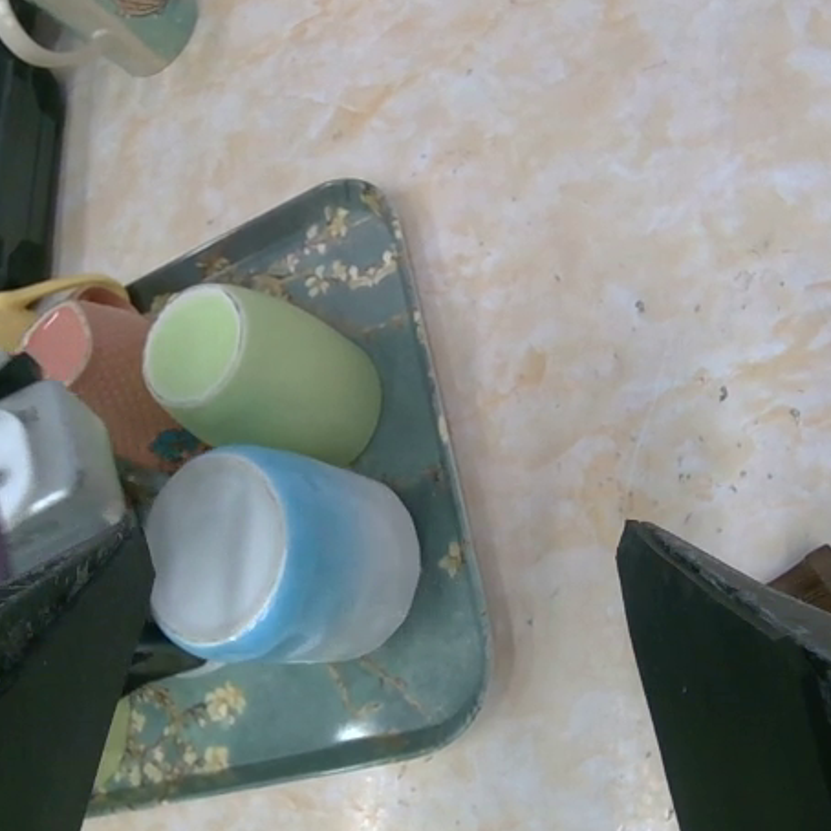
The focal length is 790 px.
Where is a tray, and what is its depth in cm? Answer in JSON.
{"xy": [238, 727], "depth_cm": 40.6}
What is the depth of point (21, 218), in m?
0.555
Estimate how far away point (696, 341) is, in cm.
35.3
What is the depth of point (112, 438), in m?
0.399
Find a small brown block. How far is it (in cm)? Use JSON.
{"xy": [820, 581], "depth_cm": 28.3}
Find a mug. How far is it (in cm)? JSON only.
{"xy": [259, 377], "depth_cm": 33.8}
